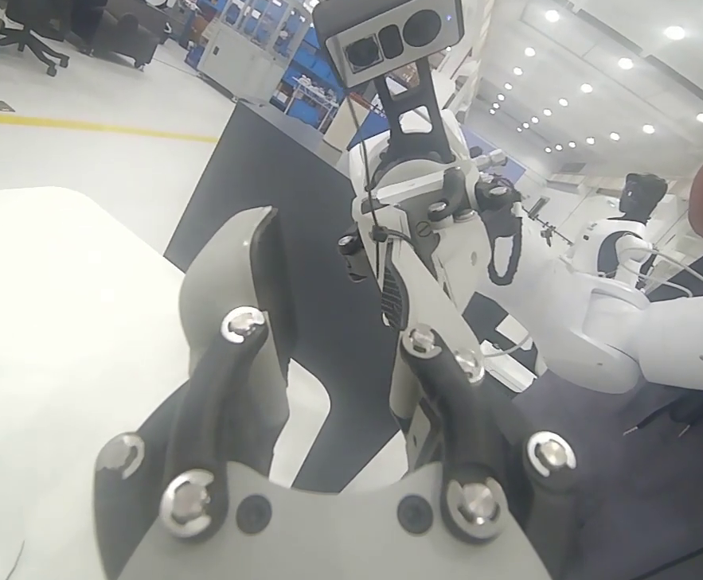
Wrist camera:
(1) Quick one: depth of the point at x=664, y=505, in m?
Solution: around 0.369 metres
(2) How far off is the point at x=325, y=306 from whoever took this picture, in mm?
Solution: around 841 millimetres
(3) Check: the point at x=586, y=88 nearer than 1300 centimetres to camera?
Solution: yes
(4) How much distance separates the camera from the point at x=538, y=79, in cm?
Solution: around 581.3 centimetres
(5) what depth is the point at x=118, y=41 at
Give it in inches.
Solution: around 133.2 inches
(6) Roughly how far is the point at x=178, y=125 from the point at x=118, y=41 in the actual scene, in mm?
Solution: around 1216 millimetres
